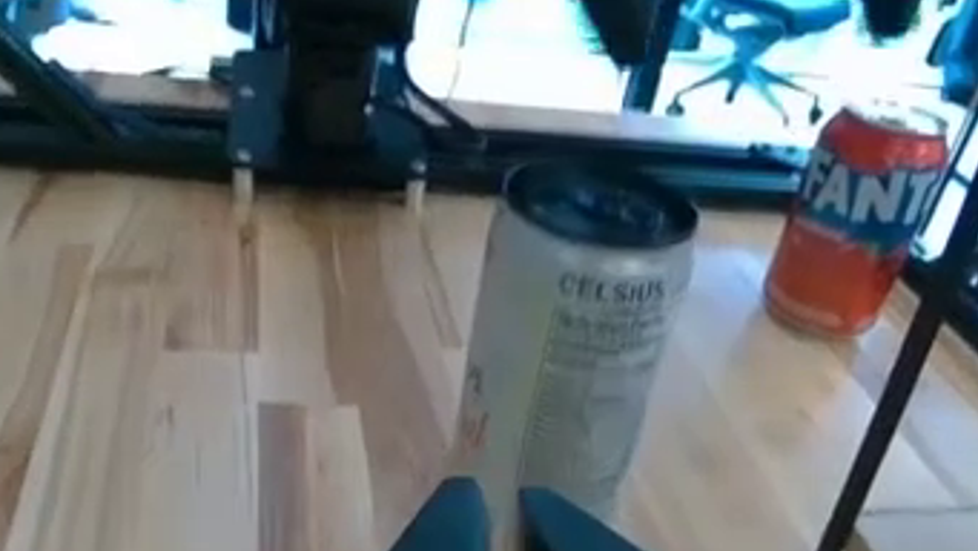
the red can at (x=870, y=185) length estimate ... 4.9 inches
the red can at (x=870, y=185)_width ... 2.5 inches
sensor-to-red can at (x=870, y=185) distance ... 18.4 inches
